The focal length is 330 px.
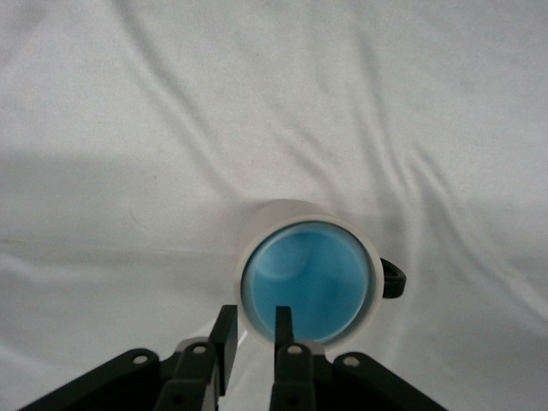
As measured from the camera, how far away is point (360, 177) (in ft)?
0.931

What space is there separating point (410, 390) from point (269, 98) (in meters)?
0.224

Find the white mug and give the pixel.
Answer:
(295, 211)

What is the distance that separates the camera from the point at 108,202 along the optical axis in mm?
264

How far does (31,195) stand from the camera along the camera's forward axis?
0.256 m

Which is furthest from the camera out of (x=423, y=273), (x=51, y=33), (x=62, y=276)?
(x=423, y=273)

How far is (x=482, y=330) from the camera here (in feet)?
1.072

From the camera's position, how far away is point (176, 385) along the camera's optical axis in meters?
0.091

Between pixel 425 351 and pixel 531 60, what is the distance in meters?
0.280

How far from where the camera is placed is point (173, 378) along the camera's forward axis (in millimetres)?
98

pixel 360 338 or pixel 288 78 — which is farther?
pixel 360 338

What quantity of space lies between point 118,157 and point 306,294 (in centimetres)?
17.9

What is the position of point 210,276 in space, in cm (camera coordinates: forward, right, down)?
(28.5, -5.7, 5.7)

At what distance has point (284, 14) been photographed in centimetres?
25.3

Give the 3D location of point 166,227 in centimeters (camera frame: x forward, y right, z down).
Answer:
(27.3, -9.1, 1.5)

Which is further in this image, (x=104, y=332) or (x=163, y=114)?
(x=104, y=332)

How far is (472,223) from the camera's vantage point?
30.4 centimetres

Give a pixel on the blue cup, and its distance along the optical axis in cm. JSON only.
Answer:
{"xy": [308, 277], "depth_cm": 25.5}

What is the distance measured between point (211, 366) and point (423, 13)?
0.970ft
